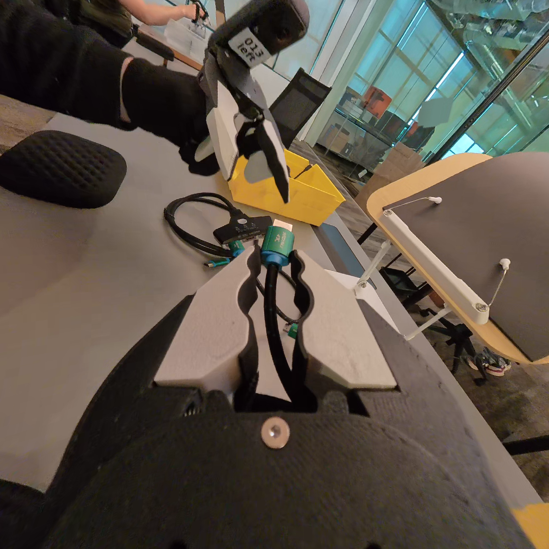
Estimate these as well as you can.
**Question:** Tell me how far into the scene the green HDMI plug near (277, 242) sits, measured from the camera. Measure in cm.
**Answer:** 14.4 centimeters.

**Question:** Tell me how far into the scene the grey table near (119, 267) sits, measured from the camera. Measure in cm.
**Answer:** 29.4 centimeters.

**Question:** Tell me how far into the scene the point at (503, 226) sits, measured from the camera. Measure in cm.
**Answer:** 34.4 centimeters.

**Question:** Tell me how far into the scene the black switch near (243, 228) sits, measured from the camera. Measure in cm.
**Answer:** 43.3 centimeters.

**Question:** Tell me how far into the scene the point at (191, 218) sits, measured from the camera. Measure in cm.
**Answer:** 42.8 centimeters.

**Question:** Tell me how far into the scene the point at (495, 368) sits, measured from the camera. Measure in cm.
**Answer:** 193.3 centimeters.

